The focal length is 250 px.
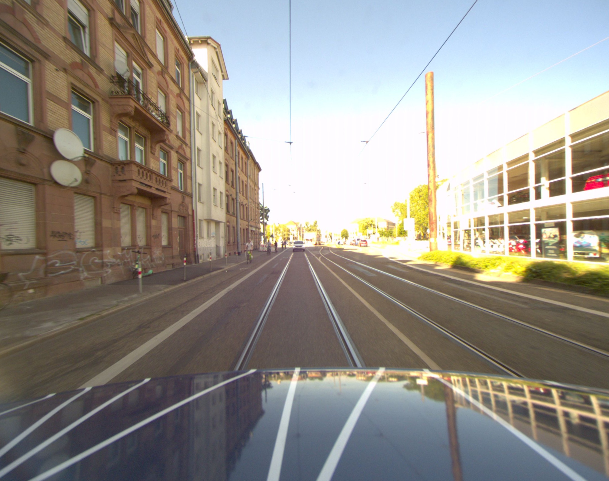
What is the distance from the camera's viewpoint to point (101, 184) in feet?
31.0

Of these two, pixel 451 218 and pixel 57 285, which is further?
pixel 451 218

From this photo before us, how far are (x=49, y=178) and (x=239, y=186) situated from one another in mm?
25129

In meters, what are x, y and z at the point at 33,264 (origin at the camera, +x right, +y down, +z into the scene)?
(-7.76, 0.67, 6.91)

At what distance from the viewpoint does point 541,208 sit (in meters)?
14.2

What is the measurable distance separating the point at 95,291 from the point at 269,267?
29.4 ft

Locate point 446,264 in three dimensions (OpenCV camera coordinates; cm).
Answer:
(753, 131, 1357)

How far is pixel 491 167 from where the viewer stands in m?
17.6

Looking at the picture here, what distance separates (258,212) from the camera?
45276mm

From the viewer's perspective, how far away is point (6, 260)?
623cm

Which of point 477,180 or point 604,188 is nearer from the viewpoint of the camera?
point 604,188

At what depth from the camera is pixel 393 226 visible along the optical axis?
77766 mm

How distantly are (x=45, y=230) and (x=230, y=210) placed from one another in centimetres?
2021

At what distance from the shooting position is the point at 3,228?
6.40 meters

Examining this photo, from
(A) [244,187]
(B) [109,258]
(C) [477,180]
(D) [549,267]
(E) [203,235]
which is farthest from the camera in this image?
(A) [244,187]

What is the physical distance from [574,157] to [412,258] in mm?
10320

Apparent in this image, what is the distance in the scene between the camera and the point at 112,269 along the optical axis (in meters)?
9.77

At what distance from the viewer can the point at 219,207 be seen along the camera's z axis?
2169 cm

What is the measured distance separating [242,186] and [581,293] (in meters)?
31.9

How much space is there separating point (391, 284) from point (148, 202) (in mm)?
12055

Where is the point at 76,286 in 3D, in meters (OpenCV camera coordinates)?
(-7.57, 1.53, 8.03)

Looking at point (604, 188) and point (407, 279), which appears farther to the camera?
point (604, 188)

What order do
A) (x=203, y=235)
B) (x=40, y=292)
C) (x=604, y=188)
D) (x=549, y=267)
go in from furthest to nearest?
1. (x=203, y=235)
2. (x=604, y=188)
3. (x=549, y=267)
4. (x=40, y=292)
